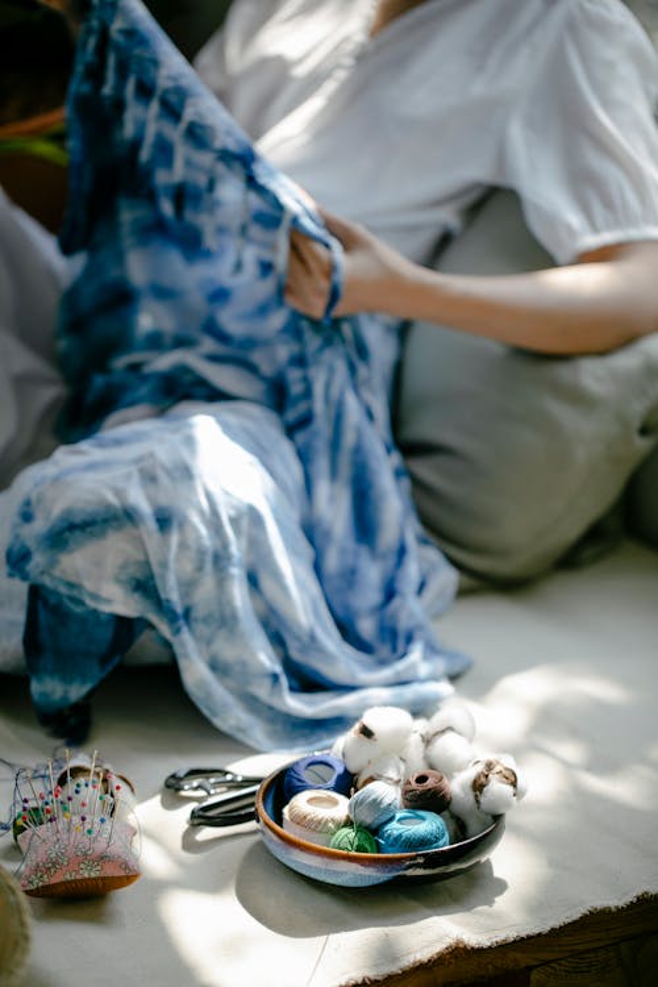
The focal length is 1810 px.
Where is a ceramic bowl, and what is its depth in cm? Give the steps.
Position in the image: (363, 862)
Opposite edges: (261, 833), (479, 862)
Size in the image = √((479 - 261)² + (862 - 833)²) = 220 px
Actual size ≈ 14.2 cm
Distance from the camera = focal length × actual size / size in the image = 1810 × 14.2 / 220 = 116.8 cm
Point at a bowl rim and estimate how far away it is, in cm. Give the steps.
Position in the image: (350, 853)
Opposite edges: (258, 819), (482, 840)
Size in the image = √((482 - 258)² + (840 - 819)²) = 225 px
Actual size ≈ 14.6 cm
Distance from the camera = focal length × actual size / size in the image = 1810 × 14.6 / 225 = 117.4 cm
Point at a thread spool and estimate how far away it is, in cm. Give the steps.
Position in the image: (412, 832)
Opposite edges: (377, 836), (446, 828)
Size in the image = √((446 - 377)² + (836 - 828)²) = 69 px
Actual size ≈ 4.5 cm
Distance from the camera = focal length × actual size / size in the image = 1810 × 4.5 / 69 = 118.0 cm
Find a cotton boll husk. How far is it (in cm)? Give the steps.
Position in the image: (487, 790)
Opposite edges: (461, 820), (512, 758)
Size in the image = √((512 - 461)² + (820 - 758)²) = 80 px
Actual size ≈ 5.3 cm
Distance from the camera = focal length × actual size / size in the image = 1810 × 5.3 / 80 = 119.9 cm
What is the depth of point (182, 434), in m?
1.421
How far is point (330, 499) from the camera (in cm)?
152.4
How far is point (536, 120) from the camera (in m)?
1.629
